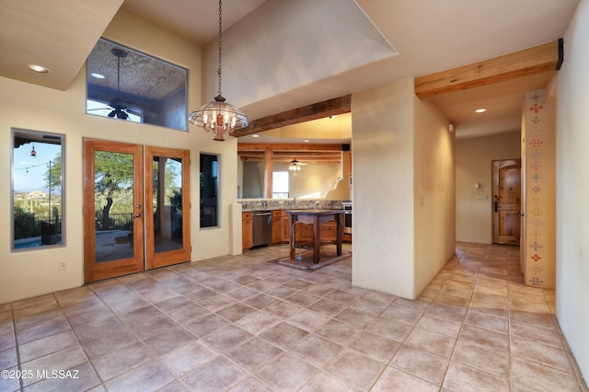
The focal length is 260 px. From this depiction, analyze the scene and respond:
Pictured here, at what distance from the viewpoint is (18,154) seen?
3.26 metres

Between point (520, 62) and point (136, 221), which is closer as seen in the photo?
point (520, 62)

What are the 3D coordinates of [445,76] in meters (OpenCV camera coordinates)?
(1.69, -1.33, 2.93)

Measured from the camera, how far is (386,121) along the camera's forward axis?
3.28 metres

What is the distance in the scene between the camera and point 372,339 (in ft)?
7.43

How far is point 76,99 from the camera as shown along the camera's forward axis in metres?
3.64

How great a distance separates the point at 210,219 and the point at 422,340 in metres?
4.20

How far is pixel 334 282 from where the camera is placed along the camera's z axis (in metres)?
3.76

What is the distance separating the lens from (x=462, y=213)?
6.61 m

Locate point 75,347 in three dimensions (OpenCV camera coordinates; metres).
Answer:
(-1.81, 1.26, 2.17)

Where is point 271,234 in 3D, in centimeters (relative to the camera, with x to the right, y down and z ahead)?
(-55, 93, 636)

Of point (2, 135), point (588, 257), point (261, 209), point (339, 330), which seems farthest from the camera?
point (261, 209)

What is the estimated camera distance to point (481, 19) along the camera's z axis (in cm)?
205

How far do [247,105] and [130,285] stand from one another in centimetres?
314

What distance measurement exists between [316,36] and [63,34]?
8.23ft

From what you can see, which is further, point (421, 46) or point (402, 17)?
point (421, 46)

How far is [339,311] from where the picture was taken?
2805mm

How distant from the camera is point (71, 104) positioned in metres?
3.59

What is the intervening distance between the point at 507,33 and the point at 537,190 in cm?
237

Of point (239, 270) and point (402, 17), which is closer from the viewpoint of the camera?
point (402, 17)

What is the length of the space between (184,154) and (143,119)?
844 mm

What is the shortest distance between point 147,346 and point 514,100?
556 centimetres

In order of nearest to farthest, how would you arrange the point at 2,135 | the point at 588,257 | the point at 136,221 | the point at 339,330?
the point at 588,257
the point at 339,330
the point at 2,135
the point at 136,221
